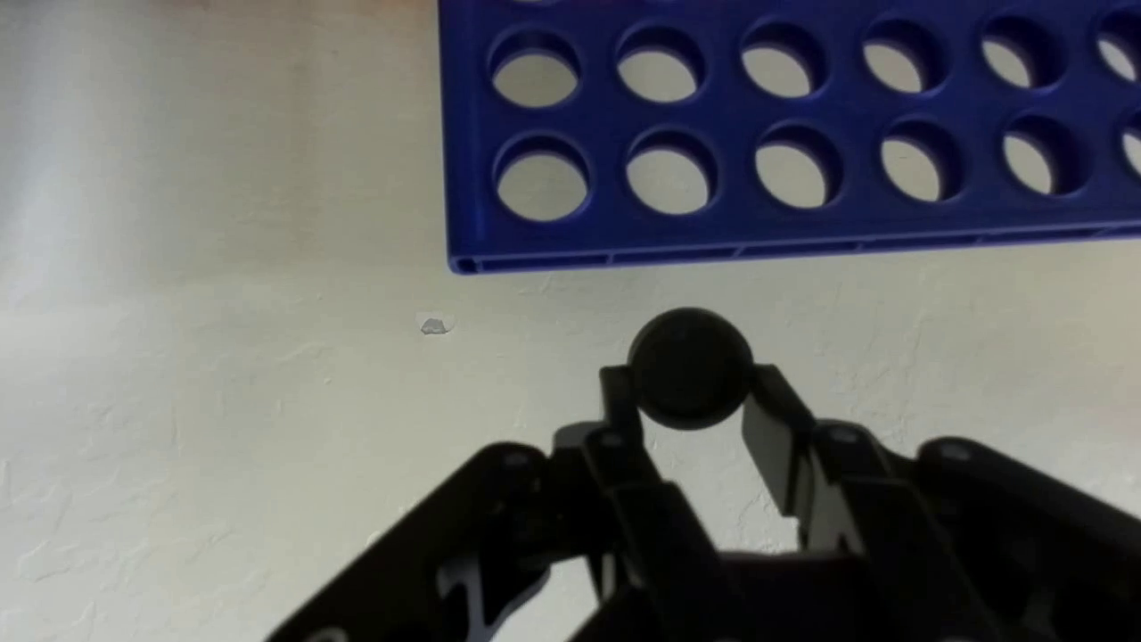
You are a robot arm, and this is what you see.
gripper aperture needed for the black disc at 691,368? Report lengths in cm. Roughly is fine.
roughly 3 centimeters
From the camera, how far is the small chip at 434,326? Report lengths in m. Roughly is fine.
roughly 0.35 meters
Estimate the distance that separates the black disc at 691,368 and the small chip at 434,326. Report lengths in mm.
roughly 217 millimeters
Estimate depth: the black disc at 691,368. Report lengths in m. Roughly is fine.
roughly 0.16 meters
